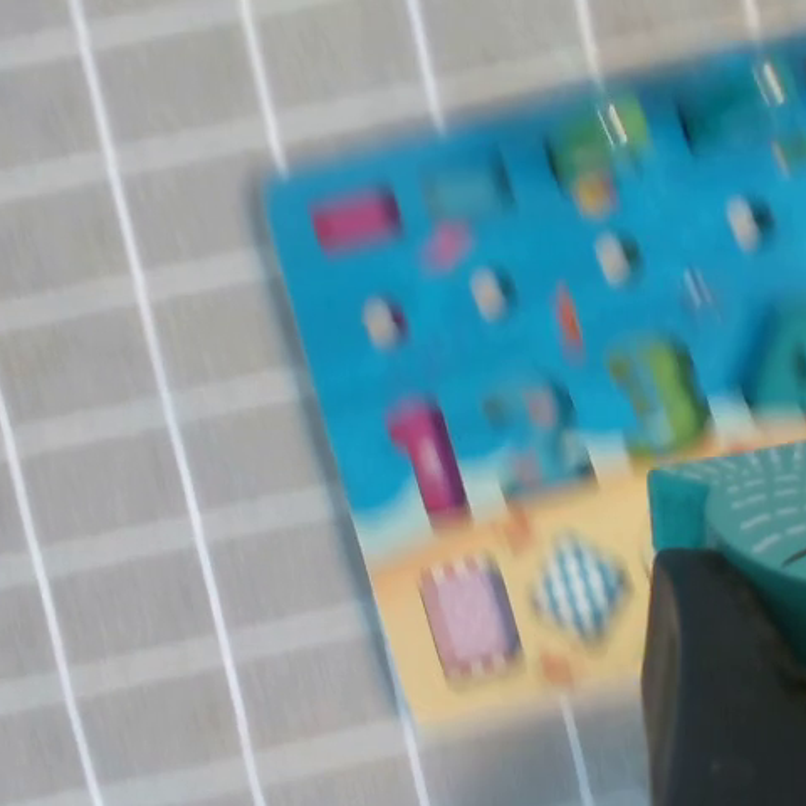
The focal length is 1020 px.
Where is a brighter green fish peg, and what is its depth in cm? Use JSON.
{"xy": [610, 133], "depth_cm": 29.7}
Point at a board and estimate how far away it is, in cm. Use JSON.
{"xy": [581, 289], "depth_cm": 29.8}
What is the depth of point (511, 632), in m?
0.302
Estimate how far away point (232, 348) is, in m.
0.305
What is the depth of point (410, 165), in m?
0.299
